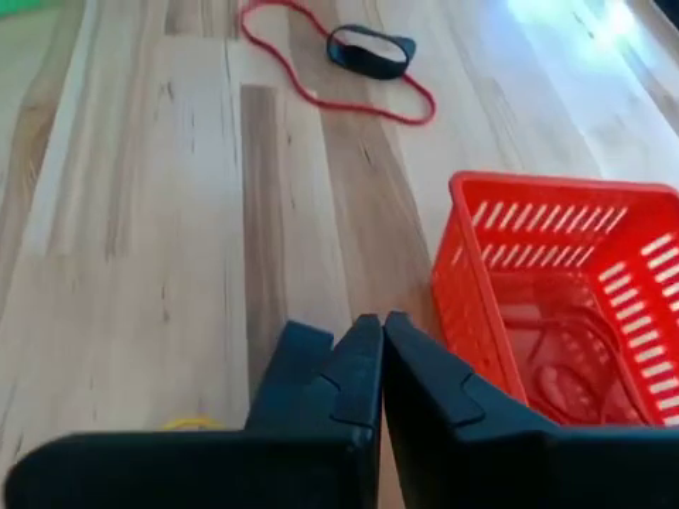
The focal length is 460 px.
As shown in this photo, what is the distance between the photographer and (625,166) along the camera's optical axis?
0.976ft

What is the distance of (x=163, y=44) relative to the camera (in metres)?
0.27

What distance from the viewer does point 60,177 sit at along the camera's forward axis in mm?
204

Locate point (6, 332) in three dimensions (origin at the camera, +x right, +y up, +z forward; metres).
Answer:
(-0.120, -0.028, 0.164)

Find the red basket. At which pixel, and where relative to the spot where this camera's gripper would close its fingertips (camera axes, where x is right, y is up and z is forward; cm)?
(603,296), offset (11.9, -0.1, 11.6)

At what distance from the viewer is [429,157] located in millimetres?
261

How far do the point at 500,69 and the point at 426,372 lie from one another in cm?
31.2

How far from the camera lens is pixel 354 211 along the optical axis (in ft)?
0.75

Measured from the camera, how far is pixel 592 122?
1.038 feet

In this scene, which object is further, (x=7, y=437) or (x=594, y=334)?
(x=594, y=334)

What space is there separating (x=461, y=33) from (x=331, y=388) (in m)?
0.34

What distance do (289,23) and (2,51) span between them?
0.533 ft

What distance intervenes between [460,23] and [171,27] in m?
0.21

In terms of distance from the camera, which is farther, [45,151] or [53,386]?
[45,151]

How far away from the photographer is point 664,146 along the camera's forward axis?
1.047 feet

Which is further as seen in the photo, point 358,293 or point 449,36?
point 449,36

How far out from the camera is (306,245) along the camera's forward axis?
0.21m

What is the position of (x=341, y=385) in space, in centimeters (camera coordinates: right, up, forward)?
(0.0, -1.9, 6.8)
